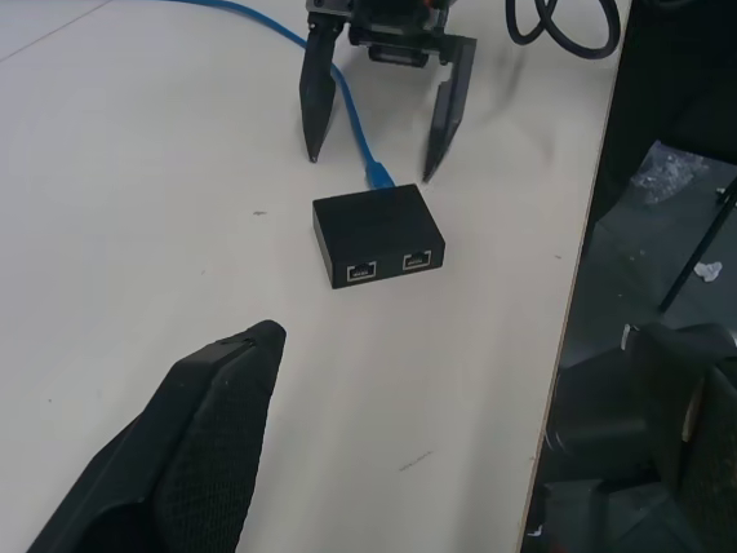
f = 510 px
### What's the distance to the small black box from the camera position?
Roughly 0.234 m

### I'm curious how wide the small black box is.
Roughly 0.054 m

